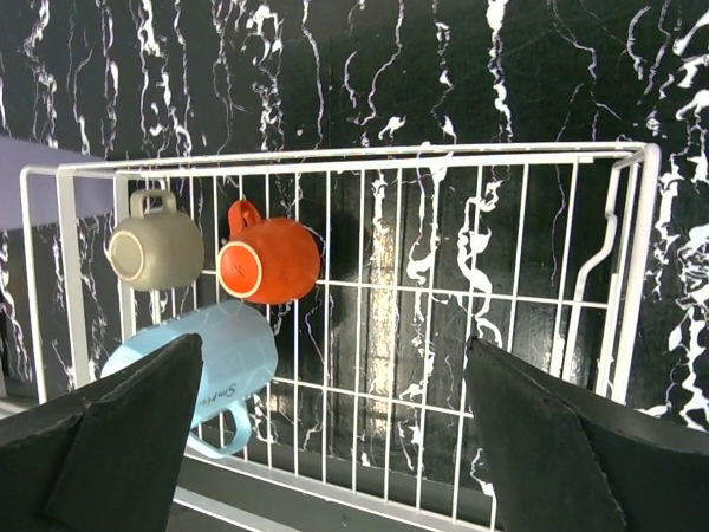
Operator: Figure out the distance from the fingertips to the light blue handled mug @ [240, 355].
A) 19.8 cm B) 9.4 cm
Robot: A
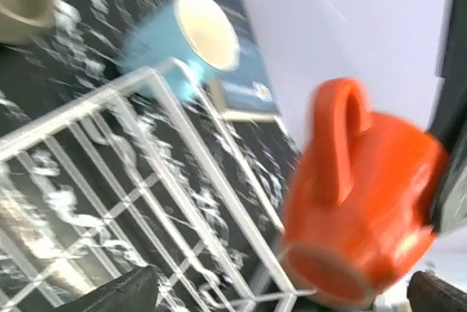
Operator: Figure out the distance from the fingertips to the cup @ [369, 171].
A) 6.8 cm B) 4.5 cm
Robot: B
